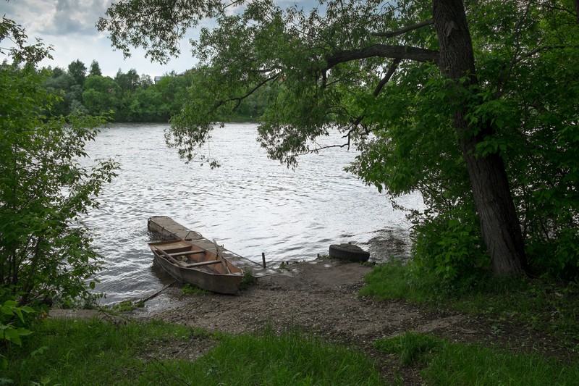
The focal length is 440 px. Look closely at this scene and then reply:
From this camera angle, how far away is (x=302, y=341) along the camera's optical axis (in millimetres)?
5910

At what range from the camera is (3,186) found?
21.1ft

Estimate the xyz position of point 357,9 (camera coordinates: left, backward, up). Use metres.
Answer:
(-1.58, -10.31, 4.30)

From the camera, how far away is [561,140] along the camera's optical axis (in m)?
7.12

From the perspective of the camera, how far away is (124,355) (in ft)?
19.2

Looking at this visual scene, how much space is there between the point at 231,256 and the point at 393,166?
10112 mm

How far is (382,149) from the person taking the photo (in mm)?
9305

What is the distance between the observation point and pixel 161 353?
6.35m

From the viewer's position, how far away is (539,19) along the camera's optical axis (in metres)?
10.3

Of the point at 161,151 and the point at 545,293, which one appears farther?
the point at 161,151

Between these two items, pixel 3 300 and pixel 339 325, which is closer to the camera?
pixel 3 300

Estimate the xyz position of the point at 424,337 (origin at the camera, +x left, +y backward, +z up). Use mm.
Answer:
(-1841, -6012, -1974)

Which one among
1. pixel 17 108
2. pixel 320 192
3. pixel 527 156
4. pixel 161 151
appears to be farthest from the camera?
pixel 161 151

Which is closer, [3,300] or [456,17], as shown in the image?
[3,300]

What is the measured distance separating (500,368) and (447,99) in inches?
173

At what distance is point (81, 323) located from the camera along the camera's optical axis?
7750mm

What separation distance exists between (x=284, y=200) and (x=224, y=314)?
57.0 feet

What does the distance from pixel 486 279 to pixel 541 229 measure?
1564 mm

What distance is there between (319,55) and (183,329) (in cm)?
624

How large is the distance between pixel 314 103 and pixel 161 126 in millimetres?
69830

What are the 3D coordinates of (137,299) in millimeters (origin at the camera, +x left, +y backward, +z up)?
(4612, -13344, -3221)

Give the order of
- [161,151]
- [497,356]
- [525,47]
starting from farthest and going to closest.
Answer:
[161,151] → [525,47] → [497,356]

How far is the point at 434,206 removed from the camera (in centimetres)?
1021
